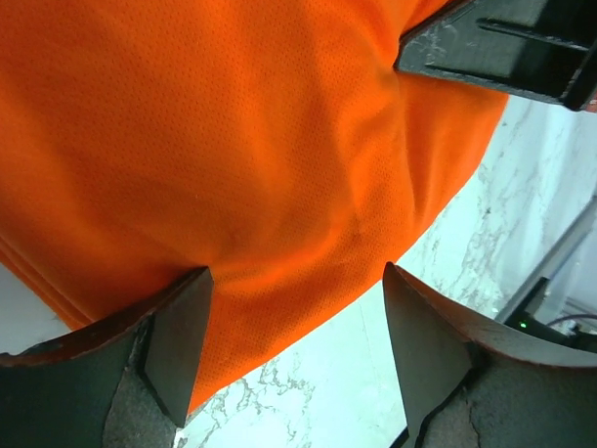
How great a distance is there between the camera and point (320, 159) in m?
0.142

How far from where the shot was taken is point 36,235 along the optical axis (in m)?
0.096

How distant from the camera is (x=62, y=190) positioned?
0.317ft

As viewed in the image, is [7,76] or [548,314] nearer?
[7,76]

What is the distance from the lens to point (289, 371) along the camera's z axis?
0.229m

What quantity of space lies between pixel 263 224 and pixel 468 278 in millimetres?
301

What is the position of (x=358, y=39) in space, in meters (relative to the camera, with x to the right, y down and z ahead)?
(0.020, -0.063, 0.131)

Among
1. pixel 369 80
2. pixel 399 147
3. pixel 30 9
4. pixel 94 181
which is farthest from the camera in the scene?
pixel 399 147

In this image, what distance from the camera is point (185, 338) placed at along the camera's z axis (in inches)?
4.57

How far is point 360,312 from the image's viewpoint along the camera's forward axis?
0.257m

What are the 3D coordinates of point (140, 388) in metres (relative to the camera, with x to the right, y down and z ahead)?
(-0.035, 0.037, 0.085)

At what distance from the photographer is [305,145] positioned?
0.137 metres

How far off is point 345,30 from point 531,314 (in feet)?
2.037

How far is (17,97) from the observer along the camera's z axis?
0.086 metres

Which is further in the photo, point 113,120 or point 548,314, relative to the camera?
point 548,314

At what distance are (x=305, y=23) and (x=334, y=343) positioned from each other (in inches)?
7.68

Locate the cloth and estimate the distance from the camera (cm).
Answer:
(224, 138), 11.6 cm

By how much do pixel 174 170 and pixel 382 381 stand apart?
291 millimetres
